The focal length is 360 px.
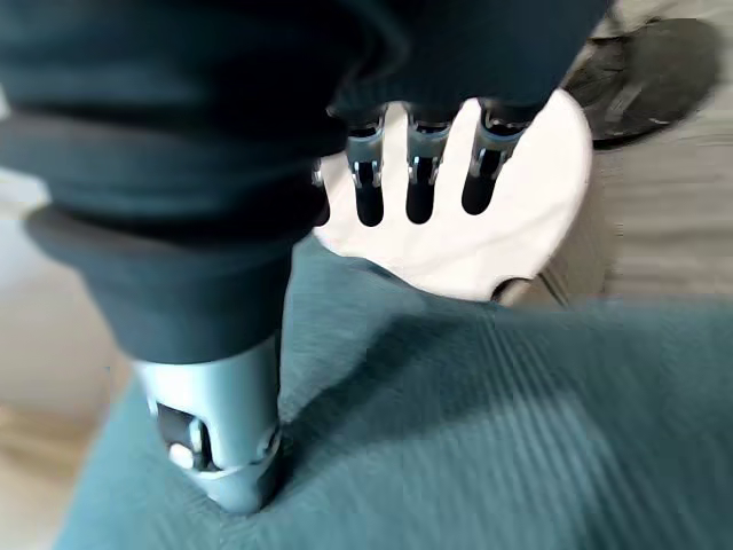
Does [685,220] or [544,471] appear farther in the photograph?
[685,220]

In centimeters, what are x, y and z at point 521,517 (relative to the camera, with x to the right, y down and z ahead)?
(2.8, 3.7, 6.0)

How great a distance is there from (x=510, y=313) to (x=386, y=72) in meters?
0.062

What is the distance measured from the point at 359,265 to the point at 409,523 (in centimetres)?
11.2

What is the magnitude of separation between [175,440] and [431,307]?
0.232 ft

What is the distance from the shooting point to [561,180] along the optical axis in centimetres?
46.4

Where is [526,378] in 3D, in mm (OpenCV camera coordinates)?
(37, 18, 75)

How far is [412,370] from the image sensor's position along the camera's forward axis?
0.090m

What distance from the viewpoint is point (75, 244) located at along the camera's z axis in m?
0.048

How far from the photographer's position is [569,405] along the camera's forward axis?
68 mm

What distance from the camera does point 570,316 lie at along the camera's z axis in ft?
0.271

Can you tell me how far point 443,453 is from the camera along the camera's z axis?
2.87 inches

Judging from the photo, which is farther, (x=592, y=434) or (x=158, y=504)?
(x=158, y=504)

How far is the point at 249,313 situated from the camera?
2.39 inches

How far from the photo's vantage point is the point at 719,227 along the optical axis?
1.821 feet

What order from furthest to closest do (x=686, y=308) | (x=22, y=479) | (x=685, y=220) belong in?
(x=685, y=220)
(x=22, y=479)
(x=686, y=308)

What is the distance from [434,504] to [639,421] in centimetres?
3.8
